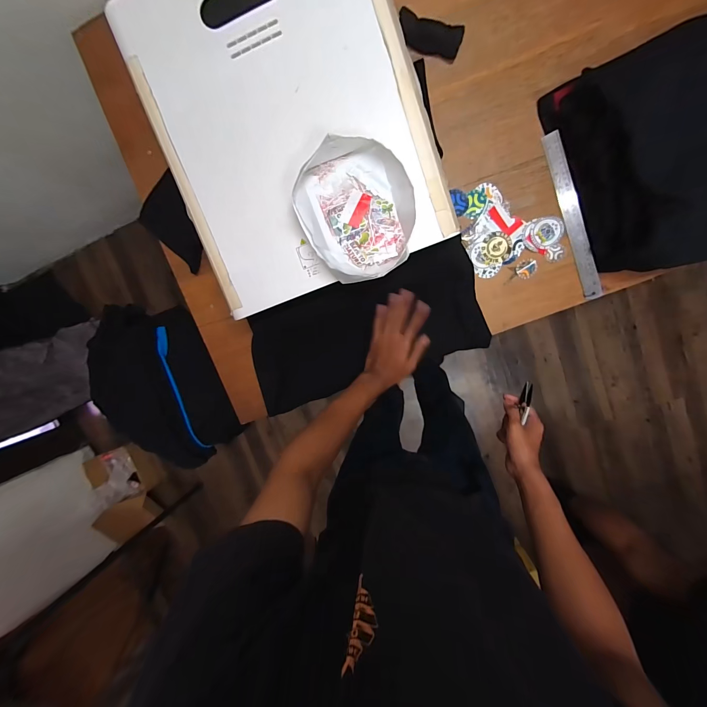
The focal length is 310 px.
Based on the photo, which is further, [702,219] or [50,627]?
[50,627]

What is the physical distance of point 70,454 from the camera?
5.181 feet

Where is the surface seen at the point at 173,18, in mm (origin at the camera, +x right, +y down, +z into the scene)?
(-271, -504, 466)

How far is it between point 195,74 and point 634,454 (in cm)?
207.2

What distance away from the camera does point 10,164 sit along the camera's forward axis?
3.329 ft

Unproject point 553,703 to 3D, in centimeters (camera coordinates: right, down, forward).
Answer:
(20.7, 36.2, 32.1)

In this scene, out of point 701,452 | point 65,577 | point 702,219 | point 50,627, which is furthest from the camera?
point 701,452

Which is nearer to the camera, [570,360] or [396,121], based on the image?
[396,121]

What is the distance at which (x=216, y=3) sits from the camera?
45.9 cm

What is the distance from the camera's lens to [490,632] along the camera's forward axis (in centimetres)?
36.4

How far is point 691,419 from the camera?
1.435 m

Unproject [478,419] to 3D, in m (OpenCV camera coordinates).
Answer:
(0.589, 0.309, 1.462)

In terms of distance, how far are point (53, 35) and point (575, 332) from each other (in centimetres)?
234.5

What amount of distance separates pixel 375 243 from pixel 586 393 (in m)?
1.474

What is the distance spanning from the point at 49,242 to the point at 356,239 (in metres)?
1.416

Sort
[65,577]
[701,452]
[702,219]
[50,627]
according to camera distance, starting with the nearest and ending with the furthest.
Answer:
[702,219] < [50,627] < [65,577] < [701,452]

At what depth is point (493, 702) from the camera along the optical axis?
13.18 inches

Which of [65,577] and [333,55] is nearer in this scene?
[333,55]

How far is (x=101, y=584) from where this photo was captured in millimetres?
1187

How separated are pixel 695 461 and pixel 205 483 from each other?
2.390 meters

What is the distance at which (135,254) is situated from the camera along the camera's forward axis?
1596 mm

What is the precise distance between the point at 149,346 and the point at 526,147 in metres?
1.113

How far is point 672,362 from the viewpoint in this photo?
1384mm
